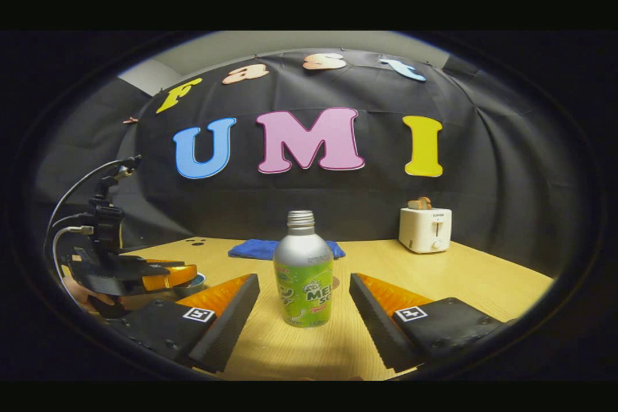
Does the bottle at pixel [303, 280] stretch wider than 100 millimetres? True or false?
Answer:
false
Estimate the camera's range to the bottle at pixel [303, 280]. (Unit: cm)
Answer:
About 16.8 centimetres.
